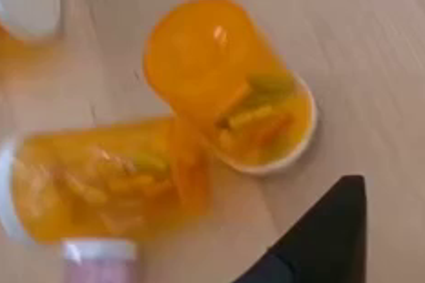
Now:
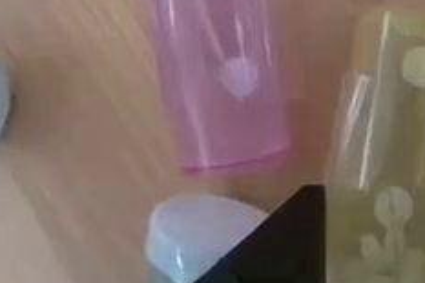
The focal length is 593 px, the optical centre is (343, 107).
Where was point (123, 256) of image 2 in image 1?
out of view
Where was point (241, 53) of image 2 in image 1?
out of view
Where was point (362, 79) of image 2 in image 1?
out of view
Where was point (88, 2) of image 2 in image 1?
out of view
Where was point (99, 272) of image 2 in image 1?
out of view
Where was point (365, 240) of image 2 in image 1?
out of view
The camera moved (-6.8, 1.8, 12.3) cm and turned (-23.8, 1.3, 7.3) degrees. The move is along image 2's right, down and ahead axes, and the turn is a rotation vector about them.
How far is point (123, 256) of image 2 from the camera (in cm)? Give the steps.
Same point in image 1: out of view, so can't triangulate
Estimated depth ≈ 13.4 cm
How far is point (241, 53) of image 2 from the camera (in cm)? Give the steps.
Same point in image 1: out of view, so can't triangulate
Estimated depth ≈ 11.2 cm
